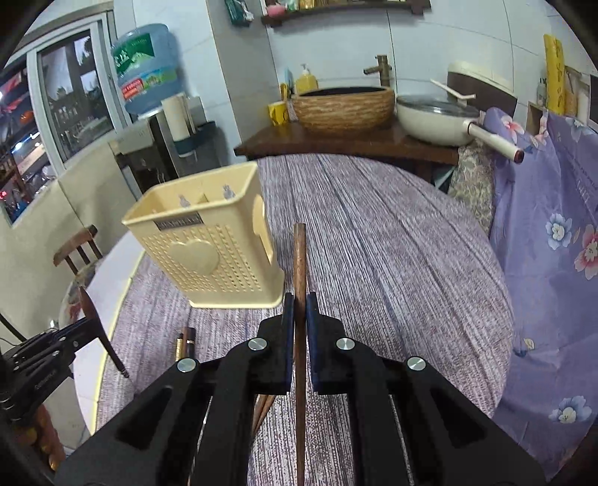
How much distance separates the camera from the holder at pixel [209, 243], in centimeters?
19.6 centimeters
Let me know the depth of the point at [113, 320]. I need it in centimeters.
27.7 centimeters
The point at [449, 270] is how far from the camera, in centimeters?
25.5 centimeters
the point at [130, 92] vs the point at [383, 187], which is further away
the point at [130, 92]
